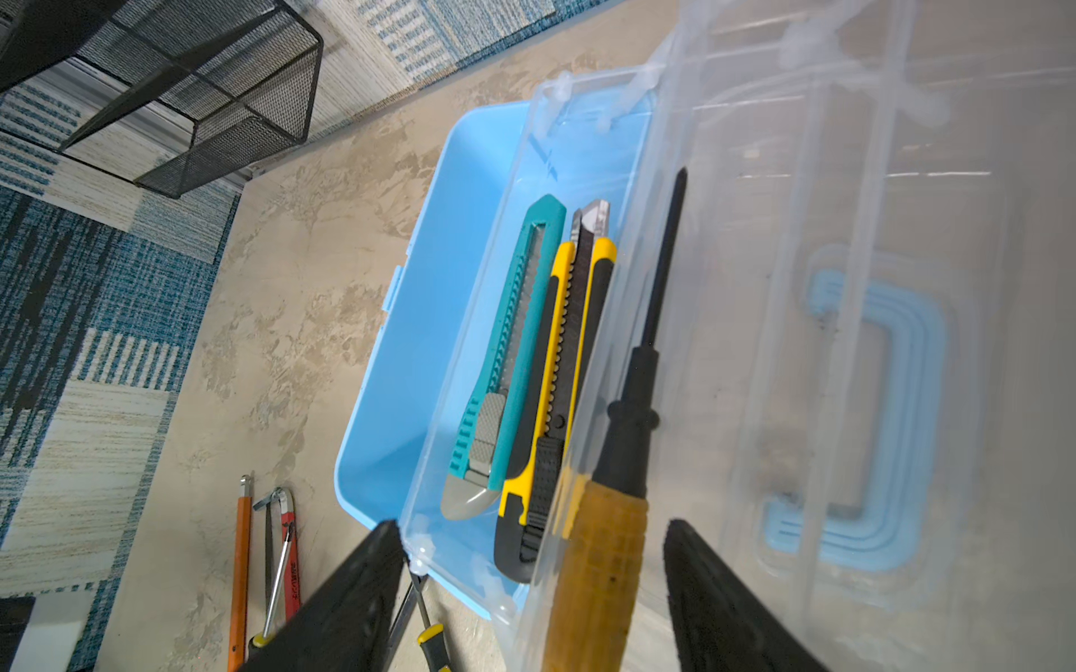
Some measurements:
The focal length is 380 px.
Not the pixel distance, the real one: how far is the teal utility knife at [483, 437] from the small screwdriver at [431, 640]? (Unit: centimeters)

16.4 centimeters

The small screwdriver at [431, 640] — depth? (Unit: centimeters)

24.6 centimeters

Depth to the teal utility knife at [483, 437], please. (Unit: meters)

0.177 meters

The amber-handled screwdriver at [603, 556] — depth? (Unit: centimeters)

10.2 centimeters

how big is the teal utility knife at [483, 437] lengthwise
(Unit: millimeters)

155 millimeters

